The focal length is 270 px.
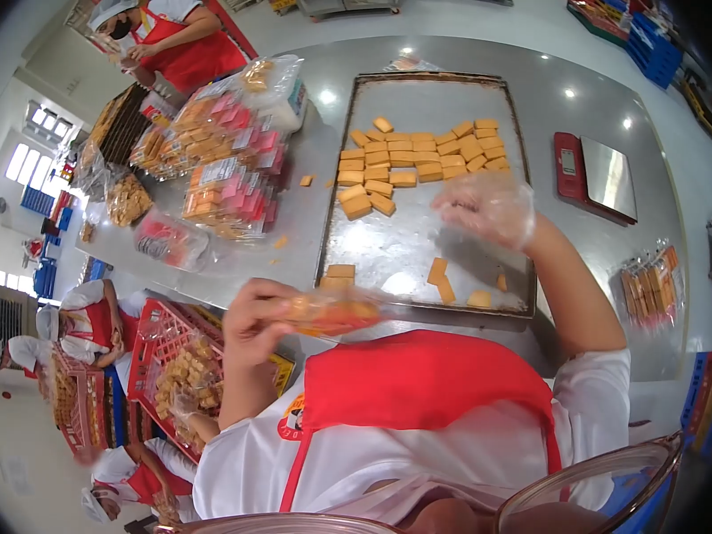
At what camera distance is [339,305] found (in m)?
0.252

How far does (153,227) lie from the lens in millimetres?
416

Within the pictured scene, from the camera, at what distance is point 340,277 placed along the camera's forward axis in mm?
391

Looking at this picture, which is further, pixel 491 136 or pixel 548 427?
pixel 491 136

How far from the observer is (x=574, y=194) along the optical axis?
34.7 centimetres

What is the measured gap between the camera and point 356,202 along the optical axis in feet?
1.315

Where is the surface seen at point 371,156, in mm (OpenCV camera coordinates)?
(26, -176, 413)

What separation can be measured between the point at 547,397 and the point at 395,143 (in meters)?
0.409

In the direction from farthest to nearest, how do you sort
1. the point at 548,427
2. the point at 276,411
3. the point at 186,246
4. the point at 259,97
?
the point at 186,246
the point at 259,97
the point at 276,411
the point at 548,427

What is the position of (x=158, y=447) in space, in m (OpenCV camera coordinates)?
(-1.026, 0.958, 0.910)

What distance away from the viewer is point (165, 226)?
433mm

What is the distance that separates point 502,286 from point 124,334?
1.737 m

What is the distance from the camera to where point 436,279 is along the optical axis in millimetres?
367

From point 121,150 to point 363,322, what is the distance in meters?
1.053

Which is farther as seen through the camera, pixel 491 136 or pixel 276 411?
pixel 491 136

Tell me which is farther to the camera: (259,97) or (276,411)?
(259,97)

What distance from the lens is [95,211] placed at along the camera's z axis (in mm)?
833

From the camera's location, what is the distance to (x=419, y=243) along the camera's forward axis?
1.270 feet

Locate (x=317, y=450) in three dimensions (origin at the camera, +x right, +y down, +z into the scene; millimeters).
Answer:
(-30, 154, 190)

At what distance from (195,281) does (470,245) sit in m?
0.583

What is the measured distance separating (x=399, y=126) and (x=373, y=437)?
1.550 feet

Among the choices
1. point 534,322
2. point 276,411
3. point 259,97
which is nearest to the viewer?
point 276,411

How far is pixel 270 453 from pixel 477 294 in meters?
0.312
